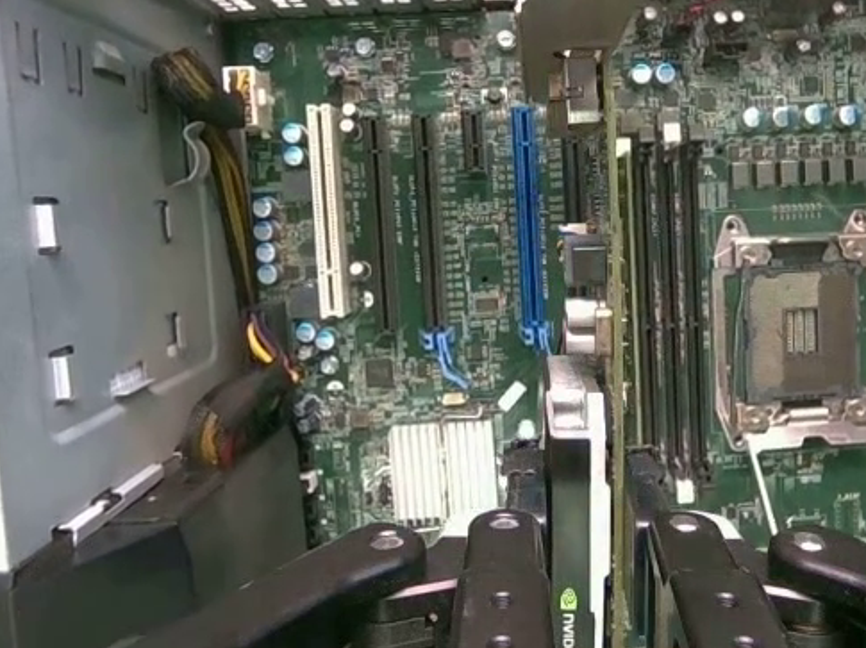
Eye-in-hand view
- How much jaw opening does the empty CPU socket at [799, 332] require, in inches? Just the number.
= 2.0
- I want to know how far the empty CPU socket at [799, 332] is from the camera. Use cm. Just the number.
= 30.6
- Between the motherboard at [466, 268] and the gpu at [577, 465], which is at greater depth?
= motherboard
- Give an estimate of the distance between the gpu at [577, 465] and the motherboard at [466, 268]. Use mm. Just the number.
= 174
